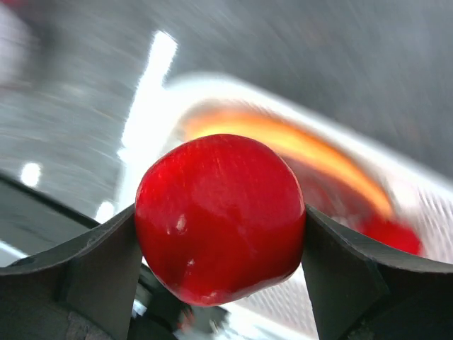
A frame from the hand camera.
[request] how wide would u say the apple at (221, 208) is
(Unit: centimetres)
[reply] About 7.3 cm across.
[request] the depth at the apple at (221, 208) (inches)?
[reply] It's about 4.2 in away.
